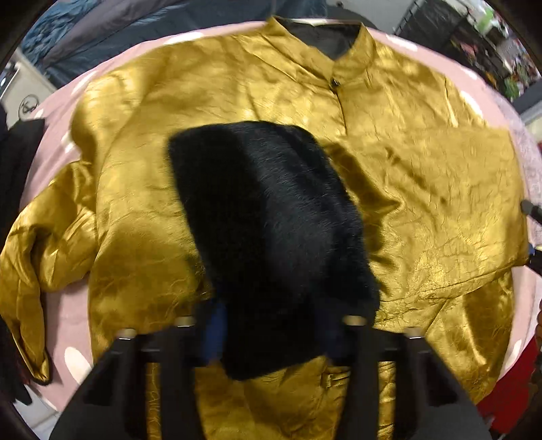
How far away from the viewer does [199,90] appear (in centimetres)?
13.8

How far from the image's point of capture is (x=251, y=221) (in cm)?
9.8

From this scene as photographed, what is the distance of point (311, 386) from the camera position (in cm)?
12.3

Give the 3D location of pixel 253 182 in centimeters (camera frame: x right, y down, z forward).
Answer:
(-0.9, -2.2, 10.0)

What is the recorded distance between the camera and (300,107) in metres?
0.160

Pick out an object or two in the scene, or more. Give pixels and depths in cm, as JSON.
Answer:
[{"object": "spread gold jacket", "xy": [423, 189], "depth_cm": 15.0}]

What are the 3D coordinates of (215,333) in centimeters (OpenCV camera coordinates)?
(-2.3, 4.4, 7.7)

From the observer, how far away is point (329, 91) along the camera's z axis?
171 mm

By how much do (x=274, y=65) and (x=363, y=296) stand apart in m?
0.213

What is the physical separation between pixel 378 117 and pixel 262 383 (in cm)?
24.5

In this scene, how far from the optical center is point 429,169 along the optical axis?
150mm

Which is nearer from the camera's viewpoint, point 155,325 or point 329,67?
point 155,325

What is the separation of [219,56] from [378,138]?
167mm

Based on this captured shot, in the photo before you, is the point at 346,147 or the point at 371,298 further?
the point at 346,147

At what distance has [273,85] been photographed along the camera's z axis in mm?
158

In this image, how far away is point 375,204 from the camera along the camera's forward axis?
148 mm

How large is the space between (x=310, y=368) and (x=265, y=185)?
0.129 meters
